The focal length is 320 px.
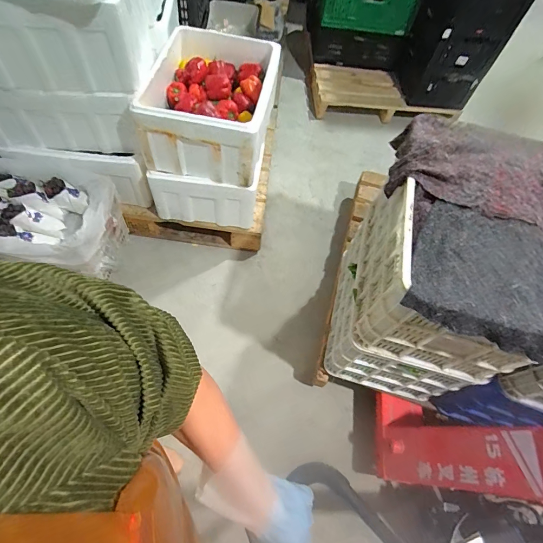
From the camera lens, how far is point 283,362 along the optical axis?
1412mm

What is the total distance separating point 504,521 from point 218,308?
3.941 feet

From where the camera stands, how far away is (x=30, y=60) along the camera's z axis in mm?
1065

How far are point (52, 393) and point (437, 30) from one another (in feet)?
8.68

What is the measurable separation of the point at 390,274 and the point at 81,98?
1.22 metres

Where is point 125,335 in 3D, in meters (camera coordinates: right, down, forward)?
(-0.115, 0.051, 0.244)

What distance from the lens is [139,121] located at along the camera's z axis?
1188mm

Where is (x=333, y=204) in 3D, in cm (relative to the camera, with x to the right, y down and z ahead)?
(36.8, -39.0, 199.9)

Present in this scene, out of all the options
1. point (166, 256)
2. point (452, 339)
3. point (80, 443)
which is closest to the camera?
point (80, 443)

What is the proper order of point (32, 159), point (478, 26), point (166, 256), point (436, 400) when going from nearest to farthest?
point (436, 400) → point (32, 159) → point (166, 256) → point (478, 26)

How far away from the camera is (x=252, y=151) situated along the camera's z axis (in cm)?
122.4

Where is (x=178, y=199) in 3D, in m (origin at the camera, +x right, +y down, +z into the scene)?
(-0.416, -0.311, 1.453)

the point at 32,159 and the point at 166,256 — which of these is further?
the point at 166,256

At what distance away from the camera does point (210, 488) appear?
1.212ft

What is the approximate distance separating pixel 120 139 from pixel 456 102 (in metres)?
2.13

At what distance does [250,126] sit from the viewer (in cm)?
116.4

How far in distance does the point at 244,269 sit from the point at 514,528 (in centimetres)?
129.8

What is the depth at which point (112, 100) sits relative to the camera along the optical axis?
1200 millimetres

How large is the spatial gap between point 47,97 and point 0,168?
0.39 meters

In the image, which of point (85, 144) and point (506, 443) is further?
point (85, 144)

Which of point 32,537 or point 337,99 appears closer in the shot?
point 32,537

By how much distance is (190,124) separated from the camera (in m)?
1.16

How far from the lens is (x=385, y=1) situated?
7.323 ft
